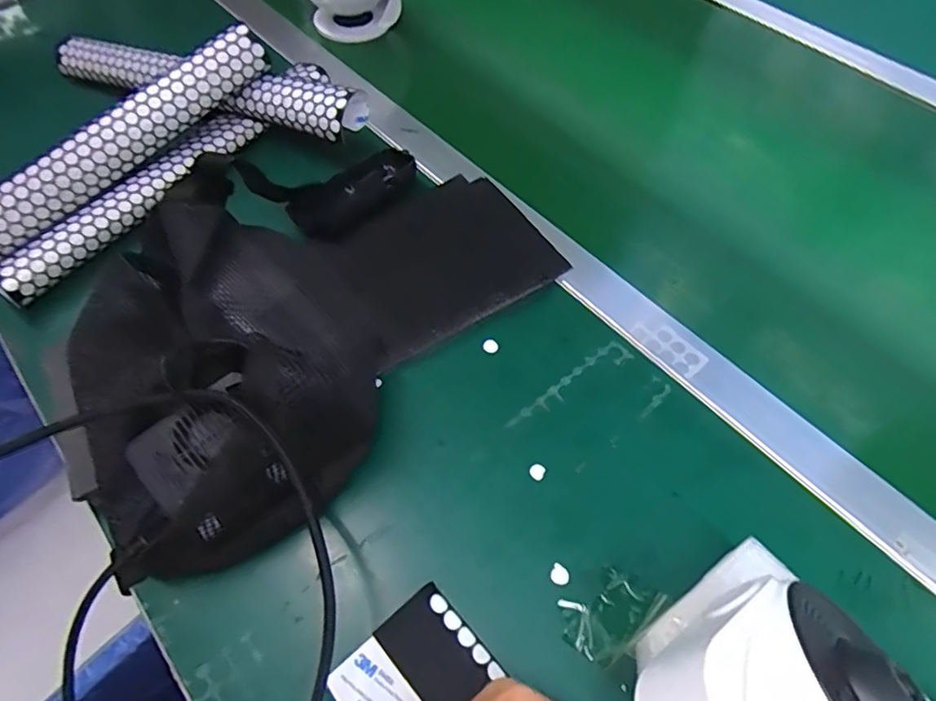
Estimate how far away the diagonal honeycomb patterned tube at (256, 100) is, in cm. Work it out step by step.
Endpoints: (61, 42), (367, 118)
Real span ≈ 28.2 cm
Apparent span = sqrt((367 - 61)^2 + (118 - 42)^2) = 315 px
Focal length ≈ 590 px
Depth = focal length * real span / apparent span = 590 * 28.2 / 315 = 52.8 cm
